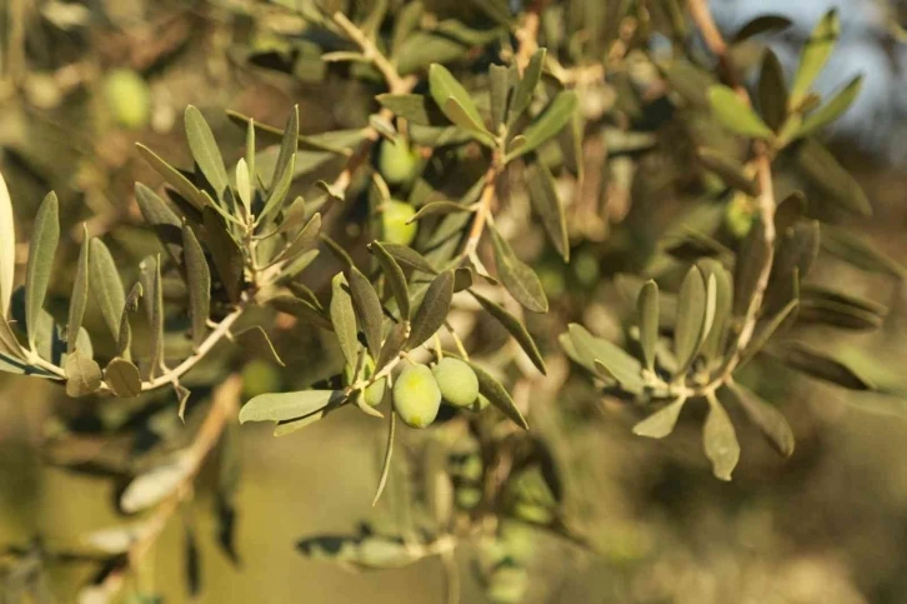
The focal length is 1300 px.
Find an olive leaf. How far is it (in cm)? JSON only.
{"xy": [40, 261], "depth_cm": 41.1}
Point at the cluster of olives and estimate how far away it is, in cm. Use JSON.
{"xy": [435, 389], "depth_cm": 40.1}
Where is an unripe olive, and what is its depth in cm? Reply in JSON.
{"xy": [416, 395], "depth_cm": 39.8}
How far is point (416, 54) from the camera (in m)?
0.500
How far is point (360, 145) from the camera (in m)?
0.494
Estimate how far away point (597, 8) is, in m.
0.534
